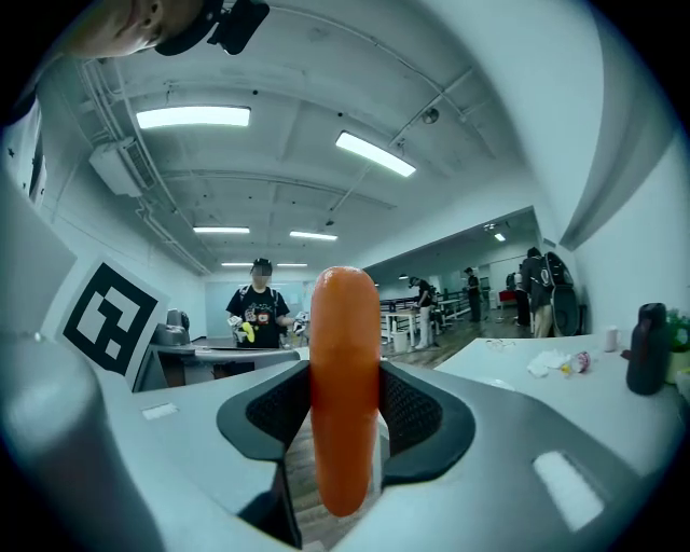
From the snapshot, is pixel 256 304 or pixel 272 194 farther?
pixel 272 194

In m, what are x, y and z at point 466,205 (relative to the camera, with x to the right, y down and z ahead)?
(2.122, -1.272, 2.319)

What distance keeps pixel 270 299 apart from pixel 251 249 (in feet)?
17.100

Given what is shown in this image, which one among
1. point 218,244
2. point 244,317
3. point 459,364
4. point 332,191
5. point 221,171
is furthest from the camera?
point 218,244

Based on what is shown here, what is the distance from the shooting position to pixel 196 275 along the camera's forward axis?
434.5 cm

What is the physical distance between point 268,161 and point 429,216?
10.145 feet

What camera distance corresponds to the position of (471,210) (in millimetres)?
2248

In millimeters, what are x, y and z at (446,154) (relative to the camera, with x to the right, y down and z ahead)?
(1686, -2032, 2044)

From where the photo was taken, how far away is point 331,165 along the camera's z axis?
8.035 ft

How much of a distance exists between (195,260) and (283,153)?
3782 mm

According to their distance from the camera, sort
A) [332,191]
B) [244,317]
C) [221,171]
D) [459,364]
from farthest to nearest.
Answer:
[332,191], [221,171], [244,317], [459,364]

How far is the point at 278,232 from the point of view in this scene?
481.3cm

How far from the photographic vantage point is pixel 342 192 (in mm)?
3099

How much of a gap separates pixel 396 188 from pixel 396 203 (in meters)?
0.552

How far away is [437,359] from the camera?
2.198 meters

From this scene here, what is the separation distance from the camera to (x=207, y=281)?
486.2 cm

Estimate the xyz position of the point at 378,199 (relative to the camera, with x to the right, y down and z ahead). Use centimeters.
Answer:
(79.2, -178.0, 345.7)

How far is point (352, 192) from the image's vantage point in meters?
3.114

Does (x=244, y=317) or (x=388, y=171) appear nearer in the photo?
(x=244, y=317)

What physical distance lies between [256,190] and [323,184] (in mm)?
1411

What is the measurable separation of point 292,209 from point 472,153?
394.9 centimetres

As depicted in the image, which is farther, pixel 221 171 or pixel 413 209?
pixel 413 209

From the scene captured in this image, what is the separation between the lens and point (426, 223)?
305.3cm
